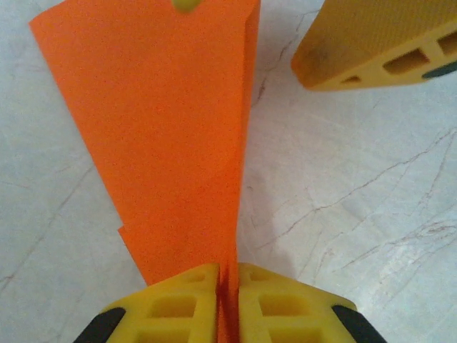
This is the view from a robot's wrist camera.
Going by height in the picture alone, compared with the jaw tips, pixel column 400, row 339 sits lower.
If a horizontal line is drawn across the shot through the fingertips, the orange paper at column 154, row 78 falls above it.
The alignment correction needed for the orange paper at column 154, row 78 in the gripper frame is 3.1 cm to the left and 5.5 cm up.
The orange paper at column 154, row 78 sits 8.7 cm from the gripper's fingertips.
